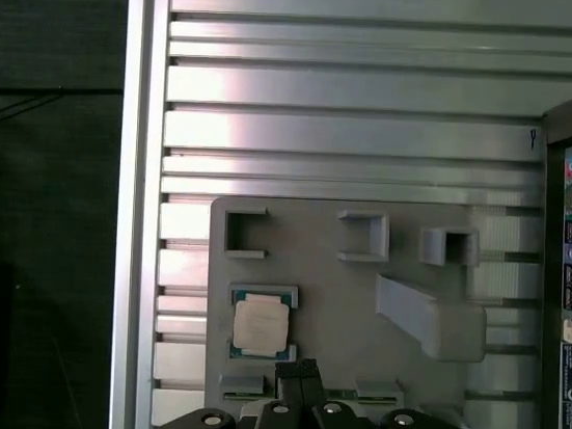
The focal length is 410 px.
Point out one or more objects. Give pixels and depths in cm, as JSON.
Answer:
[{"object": "cpu", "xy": [260, 324], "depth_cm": 32.9}]

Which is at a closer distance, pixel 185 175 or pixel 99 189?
pixel 185 175

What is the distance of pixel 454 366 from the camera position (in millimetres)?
349

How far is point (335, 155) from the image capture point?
1.178 feet

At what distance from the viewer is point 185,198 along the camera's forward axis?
1.172 ft

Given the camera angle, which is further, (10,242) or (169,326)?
(10,242)

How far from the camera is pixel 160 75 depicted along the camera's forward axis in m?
0.355

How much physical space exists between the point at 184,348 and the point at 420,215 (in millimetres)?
231

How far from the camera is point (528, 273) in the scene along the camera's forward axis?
1.178 feet

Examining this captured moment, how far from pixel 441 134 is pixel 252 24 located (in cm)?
19.1

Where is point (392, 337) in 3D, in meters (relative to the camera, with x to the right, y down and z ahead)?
(0.090, 0.103, 0.347)

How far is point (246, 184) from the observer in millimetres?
355

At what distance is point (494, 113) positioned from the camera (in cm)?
36.3

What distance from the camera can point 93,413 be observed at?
1.152m

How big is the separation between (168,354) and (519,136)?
0.358 metres

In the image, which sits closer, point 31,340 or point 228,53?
point 228,53

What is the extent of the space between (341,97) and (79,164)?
3.471 feet

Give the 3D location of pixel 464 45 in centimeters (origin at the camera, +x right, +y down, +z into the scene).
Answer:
(15.6, -14.8, 36.5)
